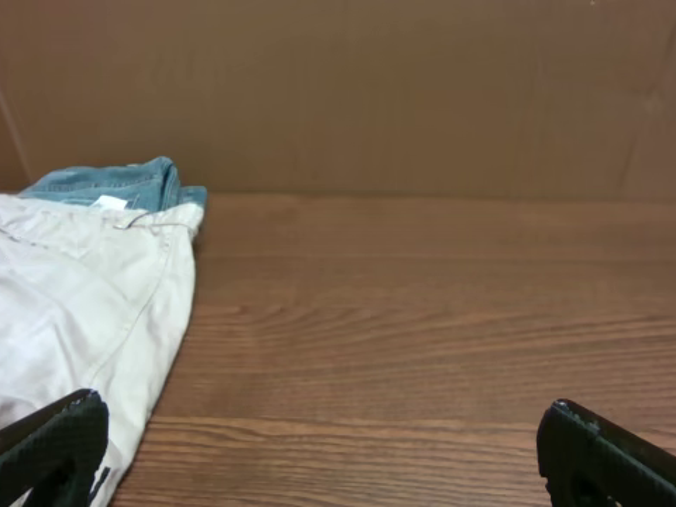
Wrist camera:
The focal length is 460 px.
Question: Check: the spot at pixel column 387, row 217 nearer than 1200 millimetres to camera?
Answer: yes

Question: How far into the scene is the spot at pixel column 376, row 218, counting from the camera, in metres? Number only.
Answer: 0.572

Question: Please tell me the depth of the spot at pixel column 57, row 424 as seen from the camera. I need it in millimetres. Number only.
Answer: 77

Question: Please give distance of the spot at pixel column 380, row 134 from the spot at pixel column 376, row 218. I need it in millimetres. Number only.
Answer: 113

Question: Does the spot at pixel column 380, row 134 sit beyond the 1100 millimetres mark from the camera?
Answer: no

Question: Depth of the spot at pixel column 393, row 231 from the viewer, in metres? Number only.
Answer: 0.546

